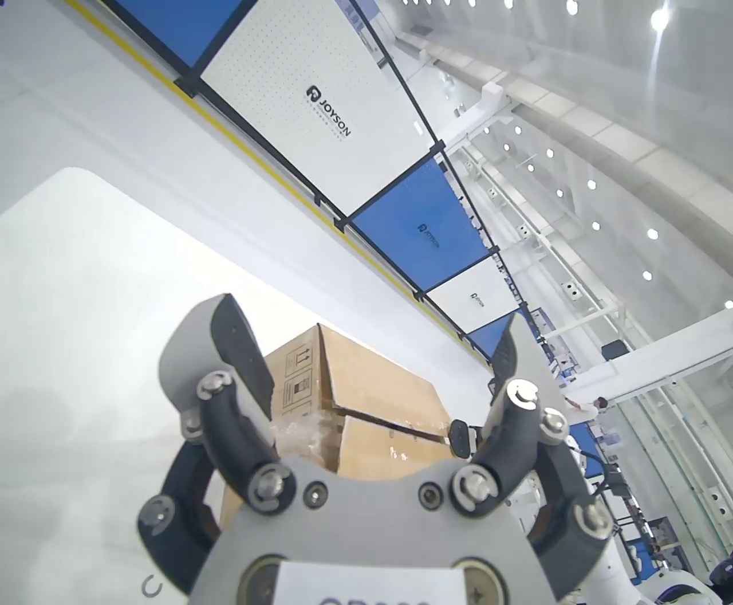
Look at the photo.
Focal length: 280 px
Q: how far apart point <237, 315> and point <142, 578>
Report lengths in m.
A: about 0.32 m
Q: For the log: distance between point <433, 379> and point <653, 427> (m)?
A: about 5.49 m
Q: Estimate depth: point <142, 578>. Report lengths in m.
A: about 0.22 m
